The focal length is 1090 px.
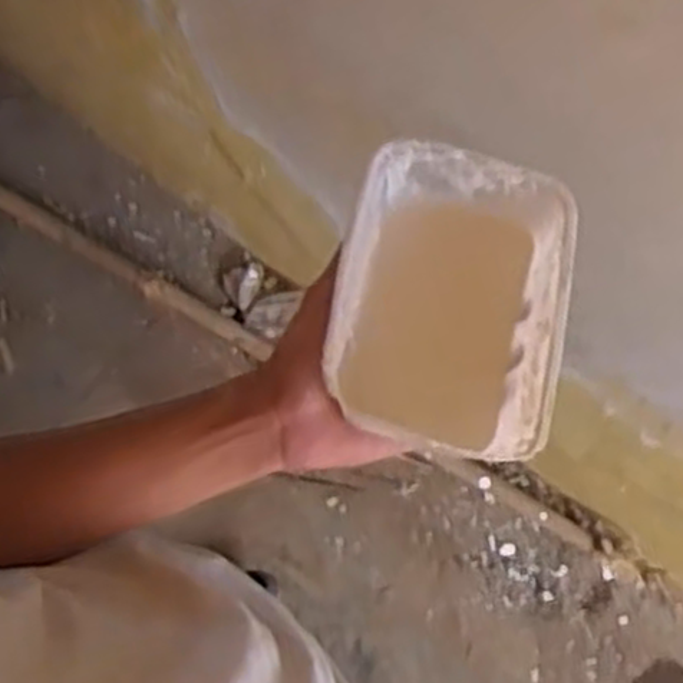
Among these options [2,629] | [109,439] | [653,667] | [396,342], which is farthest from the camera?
[653,667]

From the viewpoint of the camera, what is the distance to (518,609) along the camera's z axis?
1.586 metres

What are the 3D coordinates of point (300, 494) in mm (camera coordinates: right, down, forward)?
(-61, 226, 1624)

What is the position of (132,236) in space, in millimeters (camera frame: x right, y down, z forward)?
(-330, -167, 1709)

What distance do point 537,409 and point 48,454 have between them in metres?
0.254

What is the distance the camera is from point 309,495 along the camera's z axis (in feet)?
5.313

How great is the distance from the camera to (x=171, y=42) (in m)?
1.160

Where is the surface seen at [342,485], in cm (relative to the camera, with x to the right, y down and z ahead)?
(0.1, 21.4, 163.0)

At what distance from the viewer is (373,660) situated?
156.2 cm

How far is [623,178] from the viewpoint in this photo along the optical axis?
0.743 m

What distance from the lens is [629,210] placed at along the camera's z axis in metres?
0.769

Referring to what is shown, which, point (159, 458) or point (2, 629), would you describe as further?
point (159, 458)

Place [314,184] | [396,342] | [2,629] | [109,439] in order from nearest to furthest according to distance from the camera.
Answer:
1. [2,629]
2. [109,439]
3. [396,342]
4. [314,184]

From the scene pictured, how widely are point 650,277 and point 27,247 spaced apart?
1093 millimetres

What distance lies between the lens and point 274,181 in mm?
1291

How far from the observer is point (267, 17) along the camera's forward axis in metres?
0.966

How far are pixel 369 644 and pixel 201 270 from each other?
0.612m

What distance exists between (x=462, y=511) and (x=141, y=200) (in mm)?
696

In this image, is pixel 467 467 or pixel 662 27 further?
pixel 467 467

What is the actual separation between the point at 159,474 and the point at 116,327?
3.669 ft

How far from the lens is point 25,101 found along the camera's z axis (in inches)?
71.65

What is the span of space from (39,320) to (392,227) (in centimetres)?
89.7

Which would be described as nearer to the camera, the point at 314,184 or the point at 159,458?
the point at 159,458
